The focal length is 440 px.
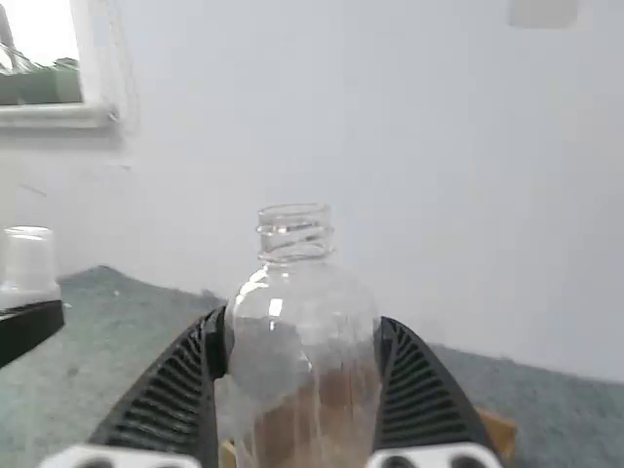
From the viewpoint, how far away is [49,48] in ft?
2.280

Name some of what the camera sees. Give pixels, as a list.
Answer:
- window (34, 39)

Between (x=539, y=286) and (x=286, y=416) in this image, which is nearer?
(x=286, y=416)

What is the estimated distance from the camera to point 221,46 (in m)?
0.553

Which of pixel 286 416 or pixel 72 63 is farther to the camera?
pixel 72 63

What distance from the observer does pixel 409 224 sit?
1.719 ft

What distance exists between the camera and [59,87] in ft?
2.280

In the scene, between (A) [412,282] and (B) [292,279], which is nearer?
(B) [292,279]

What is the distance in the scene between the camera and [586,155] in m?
0.414

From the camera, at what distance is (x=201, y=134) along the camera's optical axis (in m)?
0.617

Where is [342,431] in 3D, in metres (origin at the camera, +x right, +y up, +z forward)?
(0.006, -0.052, 0.117)

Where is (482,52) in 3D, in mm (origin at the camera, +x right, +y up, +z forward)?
(157, 178, 429)

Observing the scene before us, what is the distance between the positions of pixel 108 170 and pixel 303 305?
0.701m

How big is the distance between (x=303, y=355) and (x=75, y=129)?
2.440ft

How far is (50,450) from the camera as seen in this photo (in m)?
0.400

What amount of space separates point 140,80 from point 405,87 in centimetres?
38.2

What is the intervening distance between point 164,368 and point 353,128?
0.451 meters

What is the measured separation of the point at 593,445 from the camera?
345 millimetres
